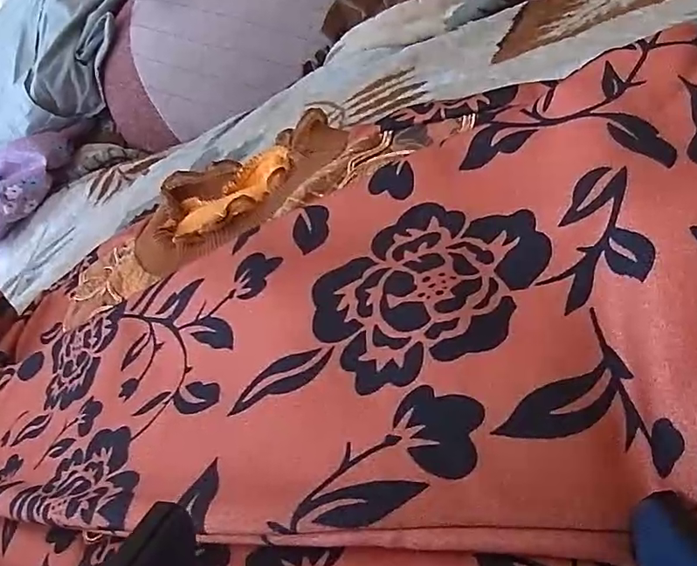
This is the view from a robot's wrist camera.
Operator: How far back from the garment @ (425,341) is the pink sheet @ (259,10) along the optical axis, in m? Reply in plain English.
Robot: From the viewpoint, the pink sheet @ (259,10) is farther than the garment @ (425,341) by approximately 0.326 metres.
Operator: Point (175,16) closer than 0.7 metres to the lens? (Y/N)
Robot: Y
Operator: I'd like the distance from the camera to point (165,374). In m, please. Reply in plain English.
Robot: The distance from the camera to point (165,374) is 0.200 metres.
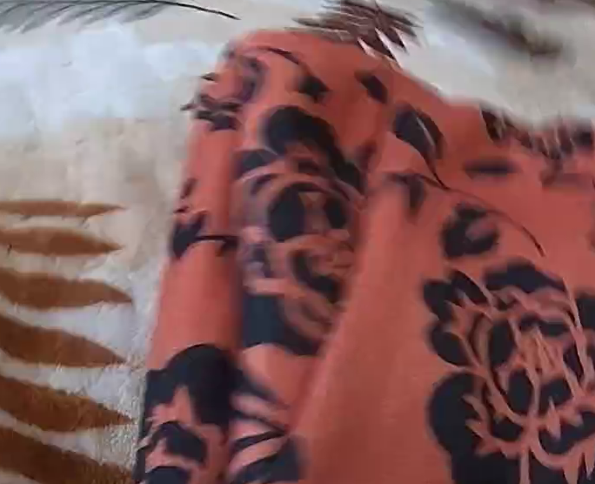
Operator: Point (403,65) closer than 0.1 metres to the lens? (Y/N)
Robot: N
Operator: I'd like the distance from the camera to point (42,72). In m, please. Reply in plain English.
Robot: The distance from the camera to point (42,72) is 0.210 metres.
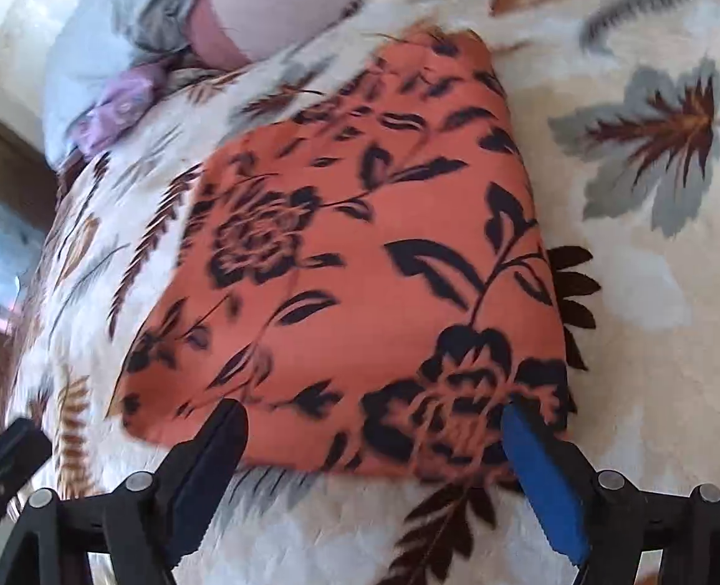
Operator: Point (495,225) closer than 0.06 metres to the lens? (Y/N)
Robot: N
Operator: I'd like the distance from the camera to point (340,310). In m, please. Reply in plain English.
Robot: The distance from the camera to point (340,310) is 0.170 metres.
